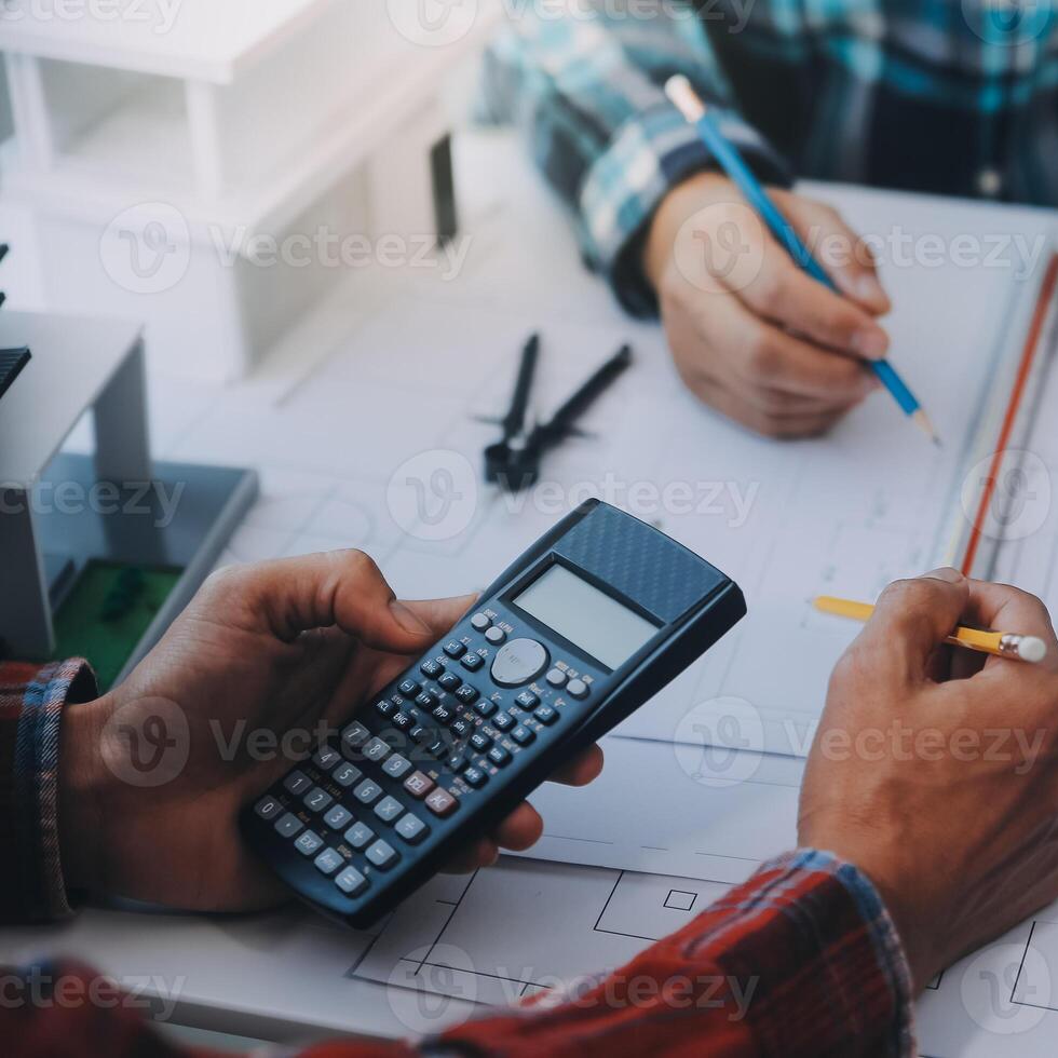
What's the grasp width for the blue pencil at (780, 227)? It's about 0.7 centimetres across.
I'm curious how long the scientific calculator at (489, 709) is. Roughly 15.4 centimetres at its longest.
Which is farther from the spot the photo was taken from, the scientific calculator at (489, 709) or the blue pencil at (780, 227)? The blue pencil is more distant.
